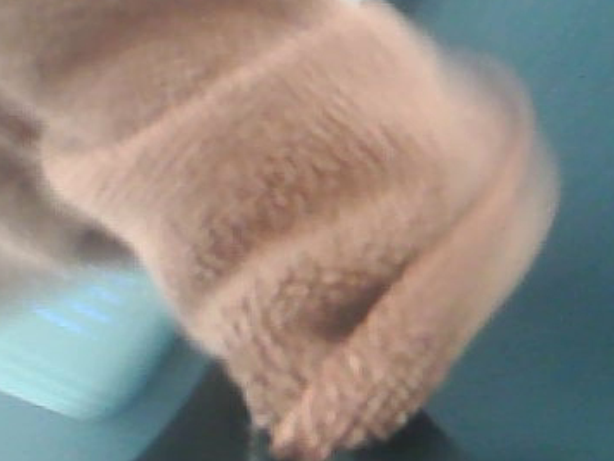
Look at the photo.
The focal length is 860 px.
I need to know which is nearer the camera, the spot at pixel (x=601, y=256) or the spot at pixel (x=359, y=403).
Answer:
spot at pixel (x=359, y=403)
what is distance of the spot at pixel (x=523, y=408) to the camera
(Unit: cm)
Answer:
38.1
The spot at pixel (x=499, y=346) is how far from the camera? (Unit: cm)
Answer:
39.8
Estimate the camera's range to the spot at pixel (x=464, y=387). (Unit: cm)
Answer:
39.6
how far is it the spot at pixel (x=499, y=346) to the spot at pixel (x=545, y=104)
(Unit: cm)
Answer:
12.8
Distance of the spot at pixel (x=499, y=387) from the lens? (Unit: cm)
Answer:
38.9
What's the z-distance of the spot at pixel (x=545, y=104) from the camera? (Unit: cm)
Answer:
44.0
